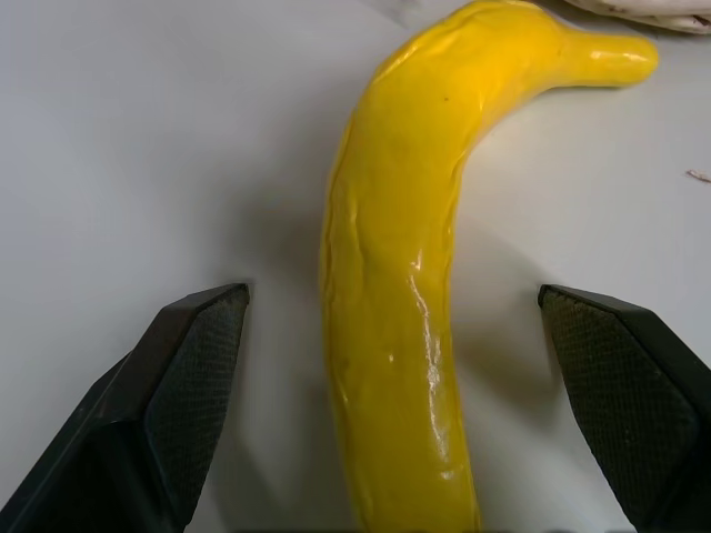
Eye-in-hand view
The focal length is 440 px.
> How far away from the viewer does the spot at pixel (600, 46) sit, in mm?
113mm
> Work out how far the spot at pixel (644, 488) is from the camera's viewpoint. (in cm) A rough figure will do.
7cm
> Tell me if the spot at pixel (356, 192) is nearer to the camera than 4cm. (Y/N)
N
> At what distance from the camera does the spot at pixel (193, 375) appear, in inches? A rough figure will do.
3in
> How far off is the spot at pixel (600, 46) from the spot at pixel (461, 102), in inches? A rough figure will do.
2in
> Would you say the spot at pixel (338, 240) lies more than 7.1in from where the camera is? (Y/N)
N
